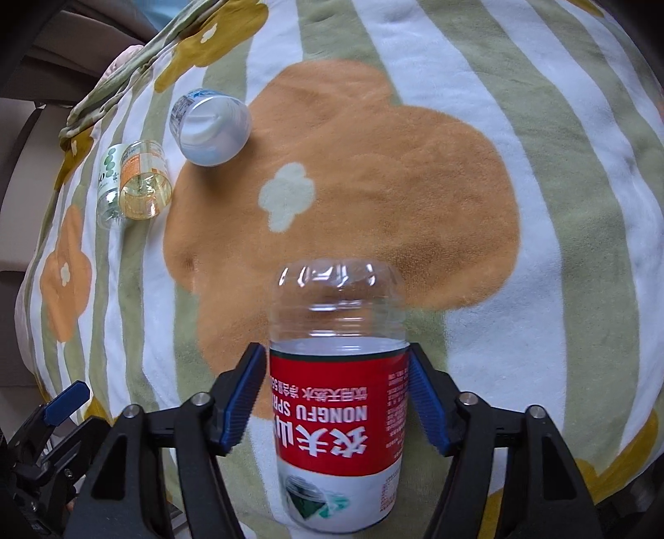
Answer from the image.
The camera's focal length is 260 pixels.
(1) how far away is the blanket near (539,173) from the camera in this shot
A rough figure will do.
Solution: Depth: 4 in.
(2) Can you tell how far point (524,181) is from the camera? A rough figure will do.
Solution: About 4 in from the camera.
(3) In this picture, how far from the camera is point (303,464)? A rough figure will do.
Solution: 3 in.
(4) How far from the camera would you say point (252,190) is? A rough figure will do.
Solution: 7 in, roughly.
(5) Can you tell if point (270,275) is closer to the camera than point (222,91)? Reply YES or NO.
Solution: YES
